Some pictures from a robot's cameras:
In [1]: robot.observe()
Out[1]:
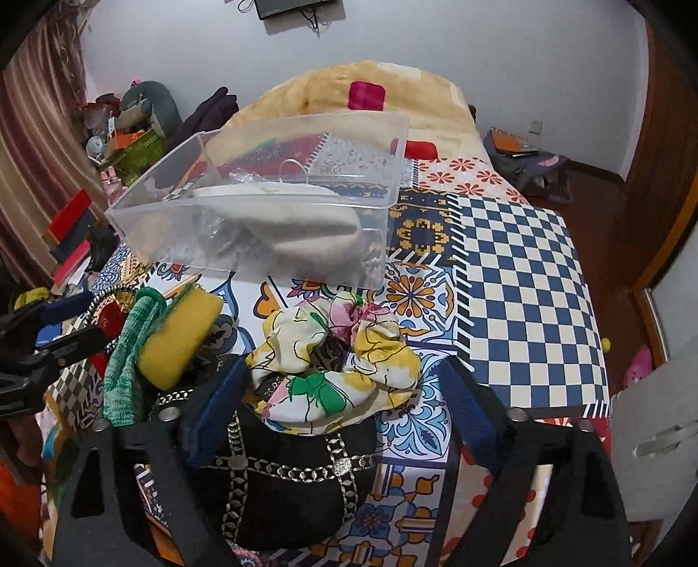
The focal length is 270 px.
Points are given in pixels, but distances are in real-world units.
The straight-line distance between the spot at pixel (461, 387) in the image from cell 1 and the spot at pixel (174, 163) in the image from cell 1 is 13.0 inches.
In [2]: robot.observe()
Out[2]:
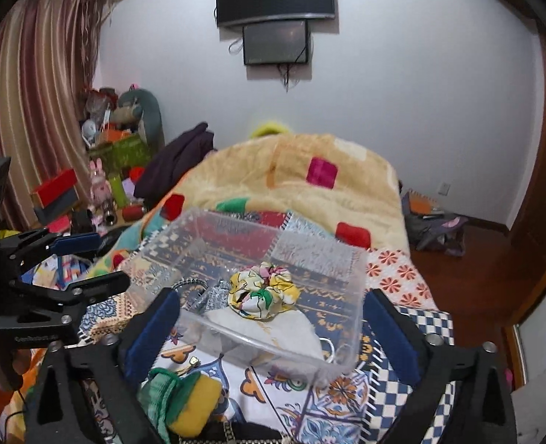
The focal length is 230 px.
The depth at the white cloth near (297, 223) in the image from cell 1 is 5.7 inches.
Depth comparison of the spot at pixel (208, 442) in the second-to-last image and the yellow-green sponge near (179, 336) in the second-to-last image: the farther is the yellow-green sponge near (179, 336) in the second-to-last image.
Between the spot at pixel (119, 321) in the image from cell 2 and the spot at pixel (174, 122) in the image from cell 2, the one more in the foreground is the spot at pixel (119, 321) in the image from cell 2.
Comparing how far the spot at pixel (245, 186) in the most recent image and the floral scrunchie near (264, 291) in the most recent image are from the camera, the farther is the spot at pixel (245, 186) in the most recent image.
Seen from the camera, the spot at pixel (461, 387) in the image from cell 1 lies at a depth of 3.4 inches.
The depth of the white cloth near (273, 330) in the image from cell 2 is 7.7 inches.
